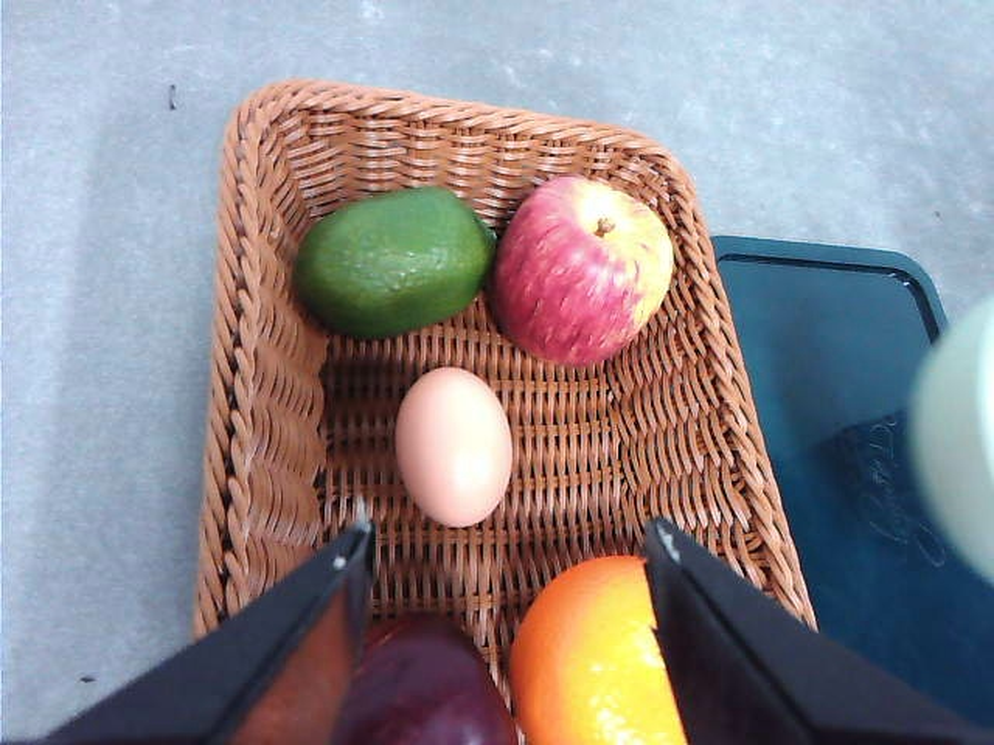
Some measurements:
Width-wise, the egg comes in at four centimetres.
Width-wise, the red apple located at [584, 255] comes in at seven centimetres.
Width-wise, the green avocado comes in at five centimetres.
A ruler laid along the green avocado would read about eight centimetres.
By my estimate, the red apple located at [584, 255] is twenty-six centimetres from the camera.
The camera sees the basket at a depth of thirty-one centimetres.
